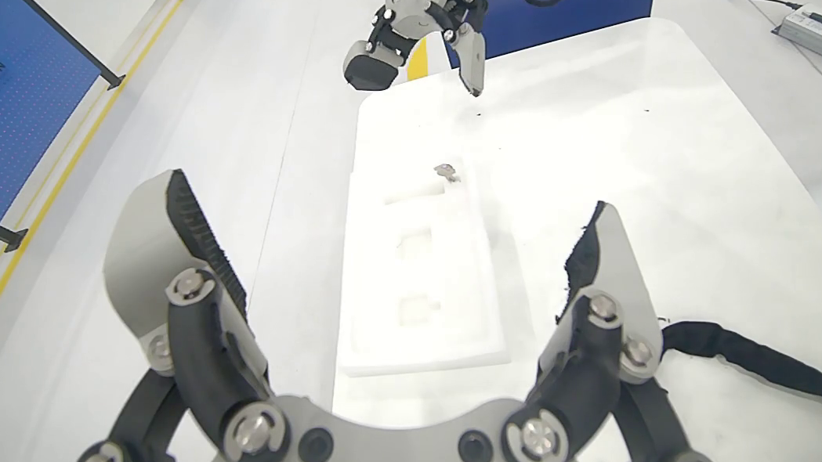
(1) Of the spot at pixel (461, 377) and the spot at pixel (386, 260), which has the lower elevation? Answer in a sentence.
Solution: The spot at pixel (461, 377) is lower.
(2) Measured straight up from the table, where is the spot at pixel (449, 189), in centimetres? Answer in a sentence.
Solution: Its height is 3.1 cm.
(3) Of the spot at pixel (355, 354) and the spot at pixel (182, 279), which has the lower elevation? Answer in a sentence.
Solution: The spot at pixel (355, 354) is lower.
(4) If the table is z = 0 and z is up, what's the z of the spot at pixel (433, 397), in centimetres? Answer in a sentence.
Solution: Its height is 0.0 cm.
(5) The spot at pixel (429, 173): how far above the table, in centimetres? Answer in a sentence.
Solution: Its height is 3.2 cm.
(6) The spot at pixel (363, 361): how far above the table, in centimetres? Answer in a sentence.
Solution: It's 4.2 cm up.
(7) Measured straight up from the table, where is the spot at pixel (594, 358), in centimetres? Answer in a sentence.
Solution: It's 38.2 cm up.
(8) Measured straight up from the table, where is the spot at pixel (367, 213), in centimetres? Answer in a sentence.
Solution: It's 3.4 cm up.
